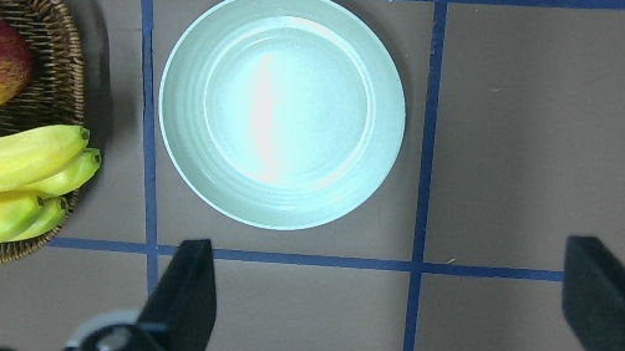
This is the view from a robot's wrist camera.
Q1. Which way should the end effector shift to line up with the plate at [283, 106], left or right? Reply in plain English.
A1. The lateral correction needed for the plate is to the left.

Q2. The plate is how far from the camera? Reply in plain English.
A2. Relative to the camera, the plate sits at a depth of 48.4 cm.

